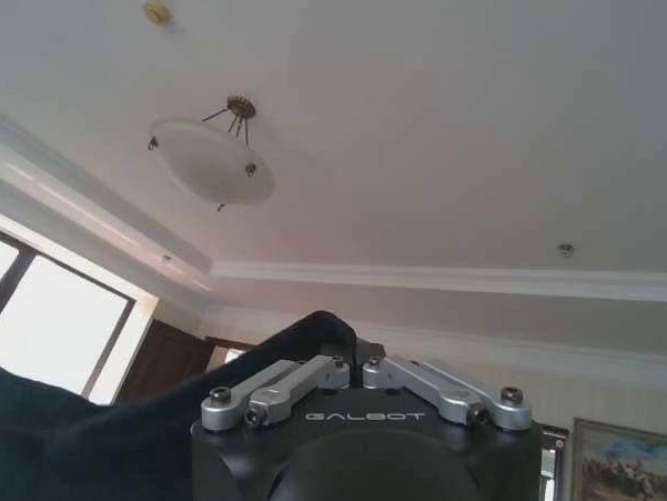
Prompt: How far away does pixel (654,329) sit from the point where this was shot?
Response: 2.63 m.

Prompt: I'd like to know the distance between pixel (654,329) and pixel (201,170).
Response: 2.76 m.

Prompt: Given pixel (295,224) and pixel (387,207), return the one farther from the camera.
Response: Pixel (295,224).

Prompt: what depth is pixel (590,378) at
Response: 3.14 m.

Prompt: depth check: pixel (123,353) beyond pixel (201,170)?
Response: Yes.

Prompt: Checking: how far is pixel (264,224) from my camera right now?
Response: 3.23 m.

Prompt: How much is the distance from pixel (387,207) to pixel (295,224)?
Response: 0.81 m.

Prompt: Could you tell me how far apart pixel (123,353) and pixel (590,378) really are?
Response: 4.49 m.

